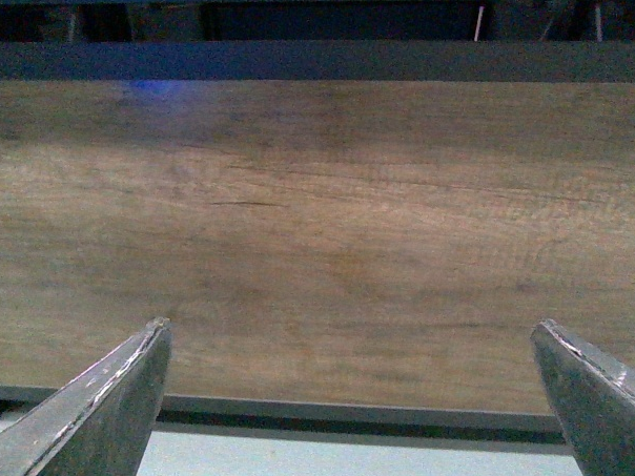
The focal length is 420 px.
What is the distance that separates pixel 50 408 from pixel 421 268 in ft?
1.207

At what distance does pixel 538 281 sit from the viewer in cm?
40.2

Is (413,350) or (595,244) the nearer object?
(595,244)

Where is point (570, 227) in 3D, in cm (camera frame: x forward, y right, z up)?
(37.1, 22.5, 0.9)

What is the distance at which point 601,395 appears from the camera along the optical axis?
79 mm

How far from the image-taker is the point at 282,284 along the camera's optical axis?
1.404ft

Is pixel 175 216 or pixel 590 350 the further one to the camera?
pixel 175 216

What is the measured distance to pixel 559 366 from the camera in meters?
0.091

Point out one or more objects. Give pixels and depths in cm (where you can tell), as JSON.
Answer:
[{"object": "grey floor", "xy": [325, 461]}, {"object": "wood panel", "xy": [314, 236], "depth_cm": 39.6}]

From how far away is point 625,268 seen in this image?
388 millimetres

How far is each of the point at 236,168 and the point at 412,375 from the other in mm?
316

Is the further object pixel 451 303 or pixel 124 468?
pixel 451 303

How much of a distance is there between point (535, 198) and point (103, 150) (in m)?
0.378

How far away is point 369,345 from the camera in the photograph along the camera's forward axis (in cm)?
46.9

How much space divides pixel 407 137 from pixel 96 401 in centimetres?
31.1

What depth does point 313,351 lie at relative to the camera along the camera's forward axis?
0.484 meters

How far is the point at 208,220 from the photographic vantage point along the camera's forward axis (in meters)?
0.394

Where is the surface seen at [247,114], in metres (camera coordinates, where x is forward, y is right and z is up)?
(0.341, -0.057, 0.101)
